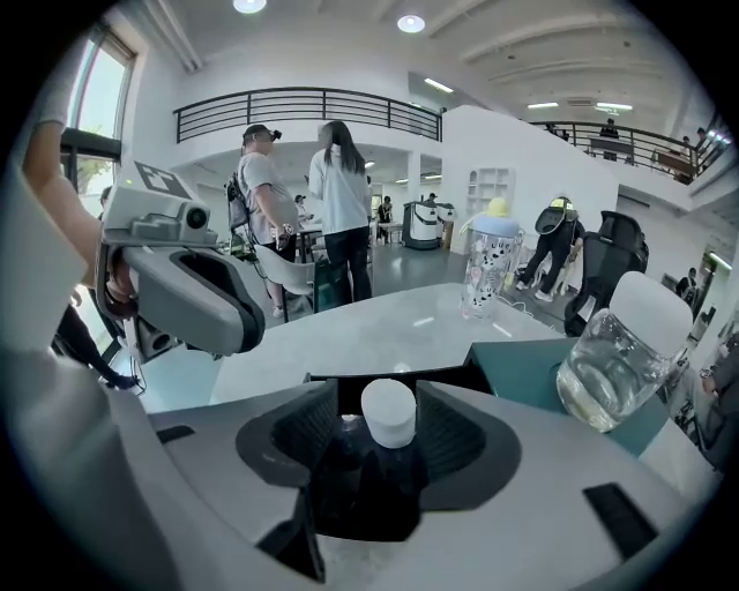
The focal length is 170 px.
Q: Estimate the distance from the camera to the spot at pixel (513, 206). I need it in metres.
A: That's 2.54 m.
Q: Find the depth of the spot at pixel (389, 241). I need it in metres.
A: Depth: 4.04 m.
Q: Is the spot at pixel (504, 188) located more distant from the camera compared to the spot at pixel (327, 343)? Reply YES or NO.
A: YES.
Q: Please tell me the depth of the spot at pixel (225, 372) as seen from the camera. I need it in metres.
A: 0.23 m, roughly.
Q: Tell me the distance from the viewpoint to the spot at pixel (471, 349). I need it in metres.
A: 0.15 m, roughly.
